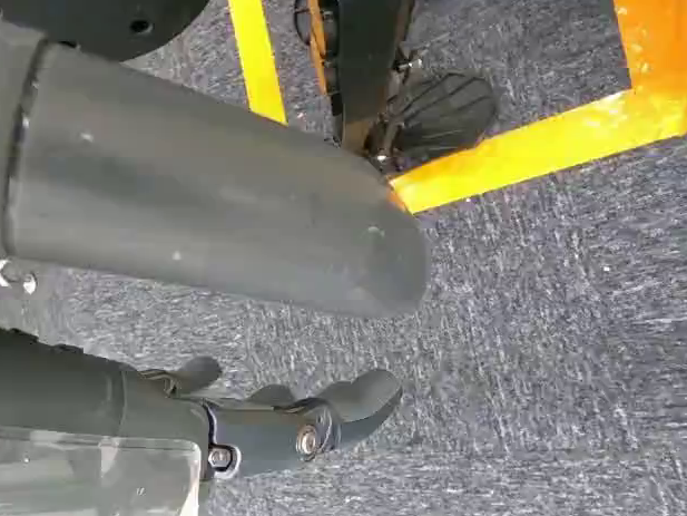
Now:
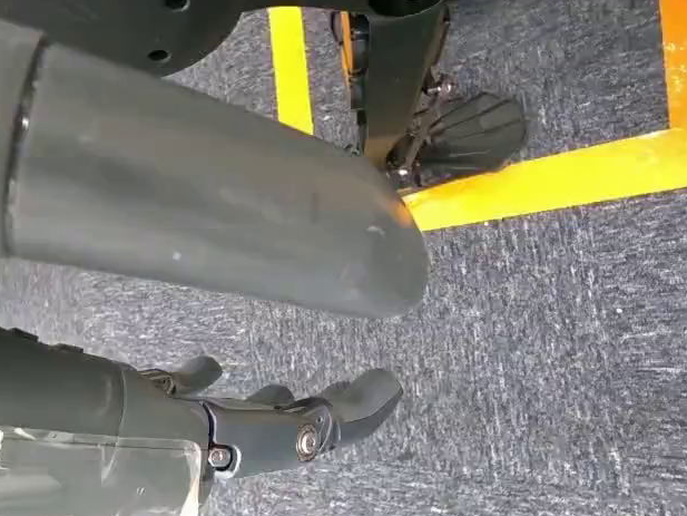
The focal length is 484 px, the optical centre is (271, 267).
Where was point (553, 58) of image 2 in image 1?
[514, 33]
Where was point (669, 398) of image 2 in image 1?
[665, 348]
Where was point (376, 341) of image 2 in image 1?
[373, 329]
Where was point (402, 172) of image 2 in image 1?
[380, 157]
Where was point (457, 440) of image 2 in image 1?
[464, 418]
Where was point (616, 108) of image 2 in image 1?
[579, 74]
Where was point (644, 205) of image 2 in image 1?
[617, 164]
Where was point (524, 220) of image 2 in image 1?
[505, 192]
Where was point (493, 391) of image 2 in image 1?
[494, 364]
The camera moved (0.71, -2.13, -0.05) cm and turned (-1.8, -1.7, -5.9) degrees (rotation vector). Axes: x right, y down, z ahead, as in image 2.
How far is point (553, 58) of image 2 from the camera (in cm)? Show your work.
Same point in image 1: (514, 33)
Lens distortion: small
Without the rotation = (514, 33) rotated by (1.8, 1.7, 5.9) degrees = (561, 38)
Shift in y = 38 - 58 = -20 px
Pixels from centre = 38 - 267 = -229 px
Depth = (focal length * move down - pixels from centre * move ahead) / shift = (484 * (-2.13) - (-229) * (-0.05)) / (-20) = (-1030.92 - 11.45) / (-20) = -1042.37 / (-20) = 52.1 cm
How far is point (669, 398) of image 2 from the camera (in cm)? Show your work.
Same point in image 1: (665, 348)
Lens distortion: small
Without the rotation = (665, 348) rotated by (1.8, 1.7, 5.9) degrees = (677, 376)
Shift in y = 376 - 398 = -22 px
Pixels from centre = 376 - 267 = 109 px
Depth = (focal length * move down - pixels from centre * move ahead) / shift = (484 * (-2.13) - 109 * (-0.05)) / (-22) = (-1030.92 - (-5.45)) / (-22) = -1025.47 / (-22) = 46.6 cm
